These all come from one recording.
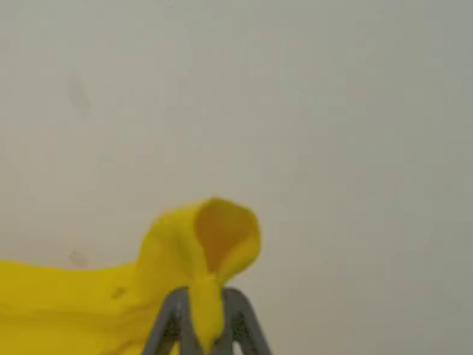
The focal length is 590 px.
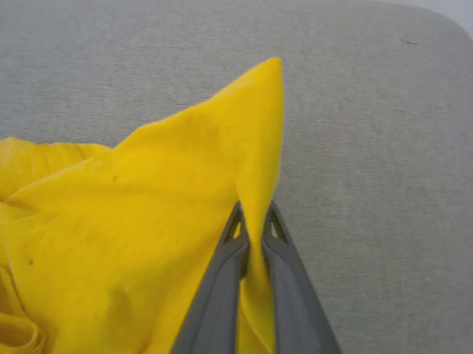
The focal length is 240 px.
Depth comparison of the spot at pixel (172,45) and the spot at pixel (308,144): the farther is the spot at pixel (172,45).
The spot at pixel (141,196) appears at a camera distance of 6 inches.
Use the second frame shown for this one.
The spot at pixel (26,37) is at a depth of 10 inches.
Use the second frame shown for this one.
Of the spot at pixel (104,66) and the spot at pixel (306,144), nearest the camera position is the spot at pixel (306,144).
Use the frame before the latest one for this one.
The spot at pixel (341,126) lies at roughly 9 inches from the camera.
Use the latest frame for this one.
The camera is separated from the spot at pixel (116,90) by 8 inches.
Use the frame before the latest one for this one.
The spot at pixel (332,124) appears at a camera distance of 9 inches.
